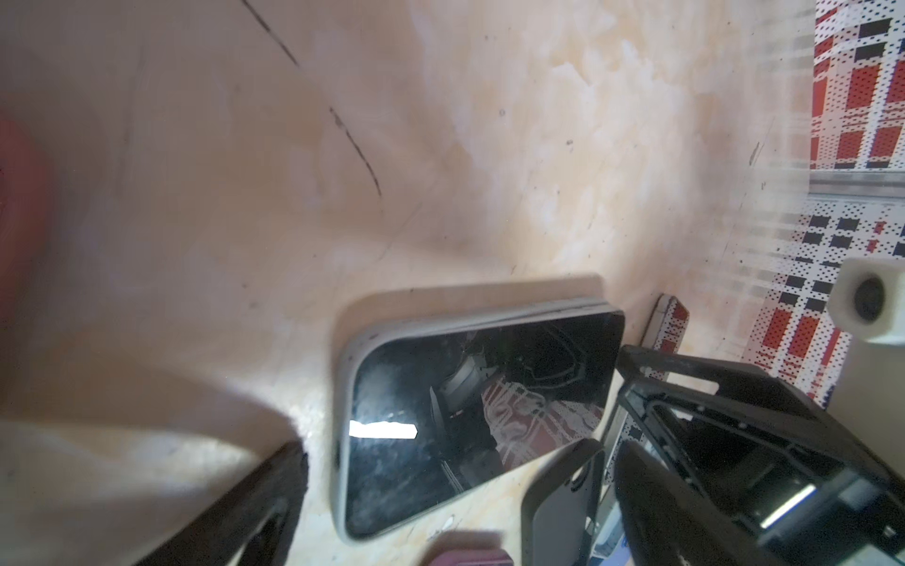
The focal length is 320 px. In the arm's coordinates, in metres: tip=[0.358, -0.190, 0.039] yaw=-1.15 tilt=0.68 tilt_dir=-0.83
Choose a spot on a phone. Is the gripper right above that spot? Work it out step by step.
Phone: at (466, 394)
Going straight down, the gripper lands at: (421, 426)
Error right in the picture ≈ 0.020 m
Error up in the picture ≈ 0.004 m
Picture right, in the arm's axes = (cos(yaw), sin(yaw)) = (cos(-1.15), sin(-1.15)) = (0.408, -0.913)
Picture up, in the arm's axes = (-sin(yaw), cos(yaw)) = (0.913, 0.408)
Move = error right × picture right + error up × picture up = 0.020 × (0.408, -0.913) + 0.004 × (0.913, 0.408) = (0.012, -0.017) m
New position = tip + move = (0.358, -0.190) + (0.012, -0.017) = (0.370, -0.207) m
Distance to move = √(0.012² + (-0.017)²) = 0.021 m
Lined up (within 0.02 m)? 0.021 ≥ 0.02, so no
